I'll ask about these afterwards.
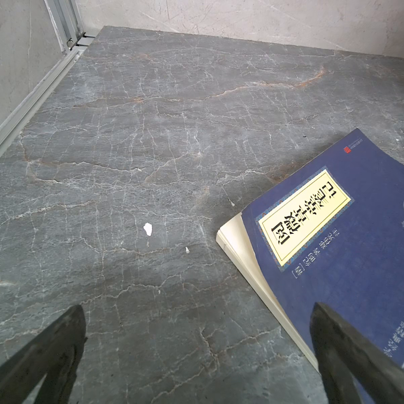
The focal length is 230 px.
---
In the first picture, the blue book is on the right.
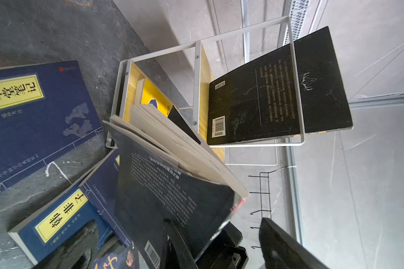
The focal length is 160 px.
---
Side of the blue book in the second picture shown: left.
